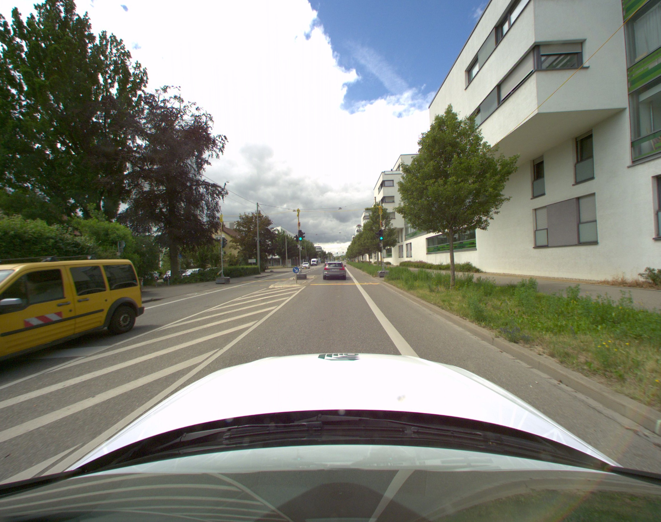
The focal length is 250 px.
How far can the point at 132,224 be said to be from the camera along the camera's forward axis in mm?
24273

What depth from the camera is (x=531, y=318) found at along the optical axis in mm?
4898

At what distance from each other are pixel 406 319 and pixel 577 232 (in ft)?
38.5

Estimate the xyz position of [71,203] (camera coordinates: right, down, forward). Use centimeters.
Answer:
(-2645, -558, 2481)

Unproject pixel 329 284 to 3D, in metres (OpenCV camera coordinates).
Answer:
(-0.33, 1.58, 15.64)

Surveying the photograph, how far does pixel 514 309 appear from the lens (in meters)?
6.11

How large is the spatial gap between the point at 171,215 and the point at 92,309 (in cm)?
2322

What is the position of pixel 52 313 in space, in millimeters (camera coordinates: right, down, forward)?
(-5113, 964, 4474)

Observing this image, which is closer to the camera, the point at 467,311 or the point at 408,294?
the point at 467,311

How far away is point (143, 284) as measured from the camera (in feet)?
21.7

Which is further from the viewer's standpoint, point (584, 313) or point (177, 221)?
point (177, 221)

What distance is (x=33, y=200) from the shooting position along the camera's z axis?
21581 mm

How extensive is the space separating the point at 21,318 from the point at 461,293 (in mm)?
10241

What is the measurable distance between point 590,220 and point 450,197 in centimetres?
796

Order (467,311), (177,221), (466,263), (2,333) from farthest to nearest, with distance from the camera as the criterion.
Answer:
(177,221) > (466,263) > (467,311) > (2,333)

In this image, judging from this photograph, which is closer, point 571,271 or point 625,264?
point 625,264

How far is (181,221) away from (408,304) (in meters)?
27.6

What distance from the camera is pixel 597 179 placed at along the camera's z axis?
35.8 feet

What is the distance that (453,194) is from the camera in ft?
28.5

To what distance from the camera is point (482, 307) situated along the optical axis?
6440 mm

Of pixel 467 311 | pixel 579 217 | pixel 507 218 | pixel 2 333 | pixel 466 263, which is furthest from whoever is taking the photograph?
pixel 466 263

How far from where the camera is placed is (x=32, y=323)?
416 centimetres

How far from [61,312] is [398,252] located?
1877 inches
